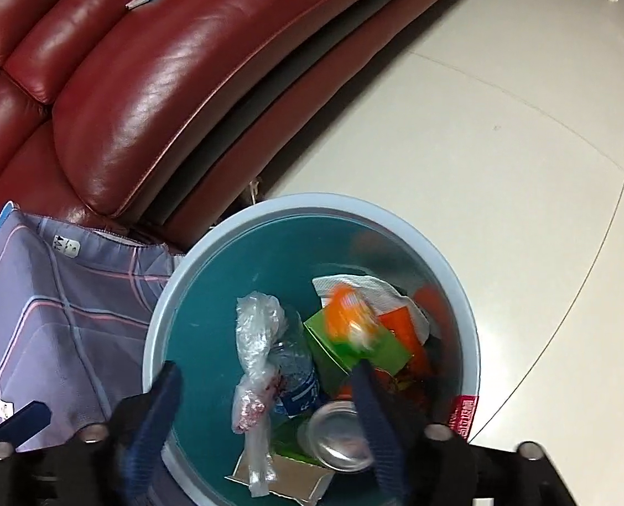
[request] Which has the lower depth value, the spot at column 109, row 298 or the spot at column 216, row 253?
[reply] The spot at column 216, row 253
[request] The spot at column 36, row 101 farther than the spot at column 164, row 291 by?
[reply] 40.1 cm
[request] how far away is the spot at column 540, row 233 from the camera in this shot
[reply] 55.0 cm
